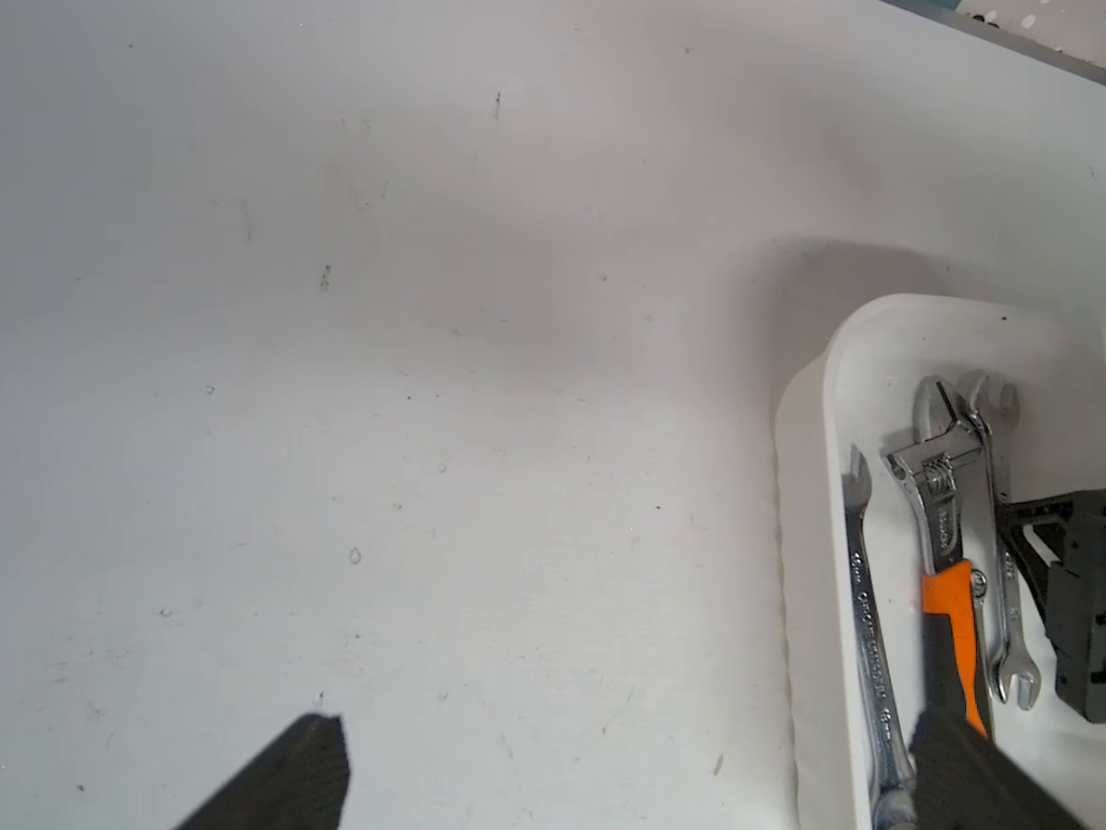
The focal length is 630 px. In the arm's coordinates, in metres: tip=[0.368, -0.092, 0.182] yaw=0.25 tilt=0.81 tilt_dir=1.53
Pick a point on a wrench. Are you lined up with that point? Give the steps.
Wrench: pixel (1016, 671)
Spot straight below the gripper: (512, 642)
Gap right in the image ≈ 0.233 m
Gap up in the image ≈ -0.016 m
Image right, in the arm's axes = (cos(yaw), sin(yaw)) = (cos(0.25), sin(0.25)) = (0.969, 0.247)
Image up, in the arm's axes = (-sin(yaw), cos(yaw)) = (-0.247, 0.969)
Move = gap right × image right + gap up × image up = 0.233 × (0.969, 0.247) + (-0.016) × (-0.247, 0.969) = (0.230, 0.042) m
Goal = tip + move = (0.368, -0.092) + (0.230, 0.042) = (0.598, -0.050) m
Length of the move = √(0.230² + 0.042²) = 0.234 m
Lined up (within 0.02 m)? 0.234 ≥ 0.02, so no
